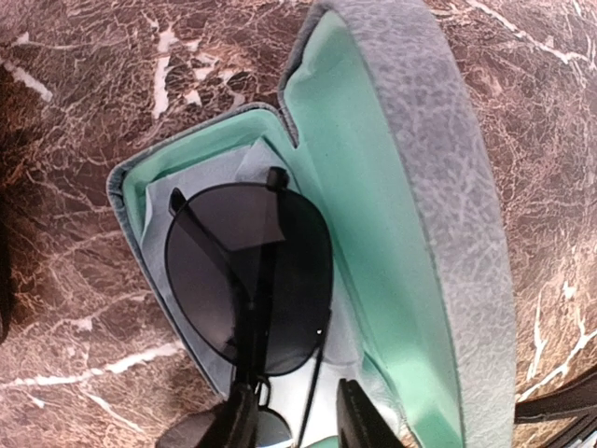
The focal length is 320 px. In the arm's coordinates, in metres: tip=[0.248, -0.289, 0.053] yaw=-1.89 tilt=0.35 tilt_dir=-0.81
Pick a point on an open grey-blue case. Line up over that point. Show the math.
Open grey-blue case: at (420, 187)
Spot straight below the gripper: (291, 371)
Offset right in the picture: about 0.009 m
Offset up in the picture: about 0.064 m
Picture right, in the arm's axes = (cos(yaw), sin(yaw)) = (cos(-1.89), sin(-1.89)) = (-0.314, -0.949)
Picture up, in the arm's axes = (-sin(yaw), cos(yaw)) = (0.949, -0.314)
Move = offset right * picture right + offset up * picture up = 0.009 * (-0.314, -0.949) + 0.064 * (0.949, -0.314) = (0.058, -0.029) m
New position = tip + move = (0.248, -0.289) + (0.058, -0.029) = (0.306, -0.318) m
Length of the move = sqrt(0.058^2 + (-0.029)^2) = 0.065 m
Lined up already (within 0.02 m)? 0.065 >= 0.02, so no
